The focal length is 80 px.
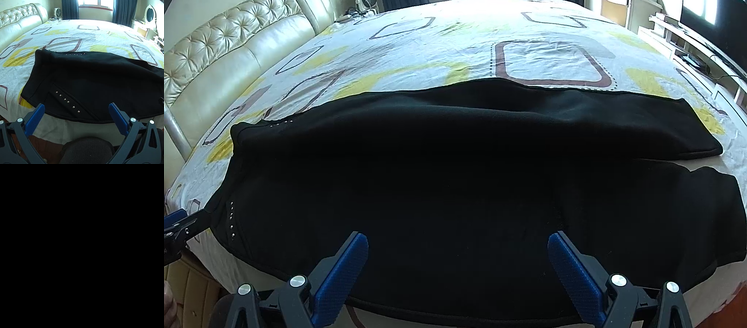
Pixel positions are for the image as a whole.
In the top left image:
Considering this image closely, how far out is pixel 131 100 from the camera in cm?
19.2

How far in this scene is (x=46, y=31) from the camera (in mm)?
657

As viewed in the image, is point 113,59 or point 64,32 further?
point 64,32

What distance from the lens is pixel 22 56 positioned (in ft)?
1.136

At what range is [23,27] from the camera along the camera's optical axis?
65.5 centimetres

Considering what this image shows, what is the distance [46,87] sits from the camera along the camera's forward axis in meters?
0.208

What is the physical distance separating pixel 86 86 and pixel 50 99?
102 millimetres

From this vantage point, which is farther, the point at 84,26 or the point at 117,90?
the point at 84,26

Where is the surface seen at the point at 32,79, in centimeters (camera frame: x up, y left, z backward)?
(0.7, 16.7, -22.4)

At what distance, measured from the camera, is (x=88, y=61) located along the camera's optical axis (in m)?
0.240

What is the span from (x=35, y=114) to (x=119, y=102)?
0.646 ft

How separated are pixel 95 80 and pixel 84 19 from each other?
313.5 centimetres

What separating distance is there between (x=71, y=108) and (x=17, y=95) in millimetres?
199

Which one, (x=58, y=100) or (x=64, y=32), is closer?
(x=58, y=100)

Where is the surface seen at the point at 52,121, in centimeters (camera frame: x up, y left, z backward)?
(-10.8, 7.8, -17.8)

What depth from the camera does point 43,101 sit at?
0.598 feet

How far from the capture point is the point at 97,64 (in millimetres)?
239
